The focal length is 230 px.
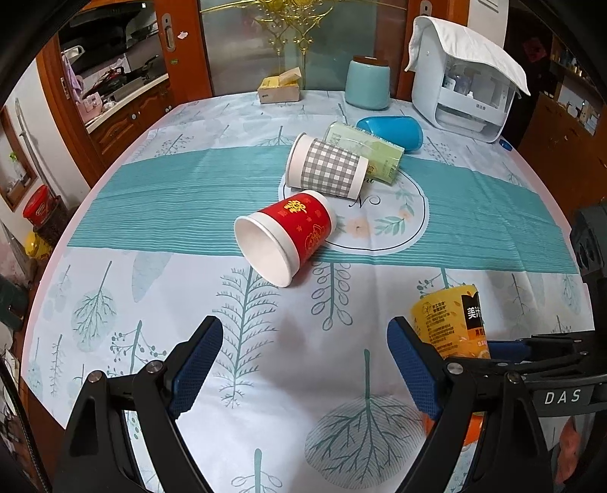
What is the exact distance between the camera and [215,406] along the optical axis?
158mm

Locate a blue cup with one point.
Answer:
(390, 131)

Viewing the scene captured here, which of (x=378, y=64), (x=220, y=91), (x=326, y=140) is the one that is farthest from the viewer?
(x=220, y=91)

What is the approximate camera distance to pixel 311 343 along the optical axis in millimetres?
191

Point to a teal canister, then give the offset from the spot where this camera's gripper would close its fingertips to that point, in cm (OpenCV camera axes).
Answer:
(367,85), offset (15.4, -43.9, 29.1)

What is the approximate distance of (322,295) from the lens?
216mm

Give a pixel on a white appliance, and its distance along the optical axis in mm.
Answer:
(462,90), 336 mm

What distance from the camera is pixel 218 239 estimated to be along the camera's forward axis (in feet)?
0.836

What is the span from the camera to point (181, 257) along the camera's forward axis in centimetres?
24.2

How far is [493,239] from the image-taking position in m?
0.252

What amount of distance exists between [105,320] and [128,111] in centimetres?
156.3

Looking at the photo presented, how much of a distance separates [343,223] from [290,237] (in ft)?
0.339

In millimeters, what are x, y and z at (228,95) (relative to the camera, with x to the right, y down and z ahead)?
(-228, -506, 576)

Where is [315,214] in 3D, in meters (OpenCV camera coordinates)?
(0.011, -0.038, 0.203)

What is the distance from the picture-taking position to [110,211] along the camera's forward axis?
29.7cm

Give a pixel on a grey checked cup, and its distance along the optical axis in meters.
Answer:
[325,171], 0.244 meters

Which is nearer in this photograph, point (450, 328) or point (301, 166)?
point (450, 328)

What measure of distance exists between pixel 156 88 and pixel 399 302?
2.022 meters

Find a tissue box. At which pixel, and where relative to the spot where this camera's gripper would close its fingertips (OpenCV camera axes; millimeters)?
(279,88), offset (-56, -453, 336)

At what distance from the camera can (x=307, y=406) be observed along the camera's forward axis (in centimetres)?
16.0

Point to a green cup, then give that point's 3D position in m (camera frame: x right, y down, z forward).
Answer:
(364, 152), at (0.079, -0.135, 0.270)

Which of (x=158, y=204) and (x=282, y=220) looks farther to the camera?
(x=158, y=204)

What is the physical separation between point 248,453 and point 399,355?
149mm
